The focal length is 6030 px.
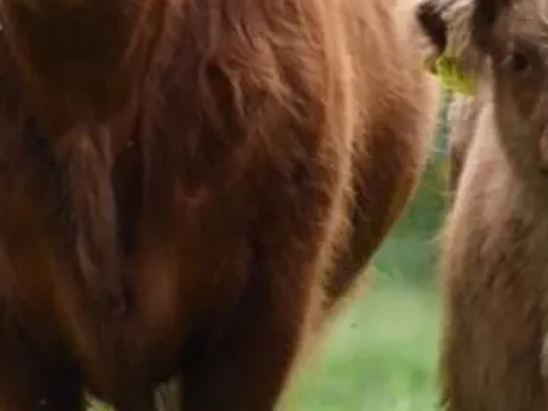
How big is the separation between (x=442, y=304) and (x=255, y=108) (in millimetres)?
2126

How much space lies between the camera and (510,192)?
570 inches

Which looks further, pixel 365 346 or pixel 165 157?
pixel 365 346

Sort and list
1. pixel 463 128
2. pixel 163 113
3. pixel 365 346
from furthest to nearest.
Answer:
pixel 365 346
pixel 463 128
pixel 163 113

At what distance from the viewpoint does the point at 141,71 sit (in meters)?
12.8

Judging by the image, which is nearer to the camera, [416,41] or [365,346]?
[416,41]

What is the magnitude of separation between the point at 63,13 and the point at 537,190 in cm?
211

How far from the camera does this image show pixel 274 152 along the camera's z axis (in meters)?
12.9

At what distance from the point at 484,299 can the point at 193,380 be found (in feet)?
4.03

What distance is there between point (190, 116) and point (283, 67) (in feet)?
0.97

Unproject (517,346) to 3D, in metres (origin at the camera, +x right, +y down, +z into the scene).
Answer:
(0.57, 0.33, 14.25)

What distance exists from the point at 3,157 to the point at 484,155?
90.2 inches

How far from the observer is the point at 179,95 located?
42.2ft

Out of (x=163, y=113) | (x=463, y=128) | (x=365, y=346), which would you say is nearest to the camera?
(x=163, y=113)

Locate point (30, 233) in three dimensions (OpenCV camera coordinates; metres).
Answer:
(-0.52, 0.06, 13.01)

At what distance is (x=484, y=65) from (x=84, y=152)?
5.49 ft

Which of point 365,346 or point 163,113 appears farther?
point 365,346

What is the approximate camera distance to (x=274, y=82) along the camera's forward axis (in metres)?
12.9

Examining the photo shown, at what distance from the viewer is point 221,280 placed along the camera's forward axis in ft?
42.9

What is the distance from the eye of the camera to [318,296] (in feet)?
44.5

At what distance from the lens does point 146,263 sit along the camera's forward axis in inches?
510

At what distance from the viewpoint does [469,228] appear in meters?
14.7

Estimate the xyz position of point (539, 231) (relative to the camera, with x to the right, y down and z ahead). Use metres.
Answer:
(0.63, 0.06, 14.28)
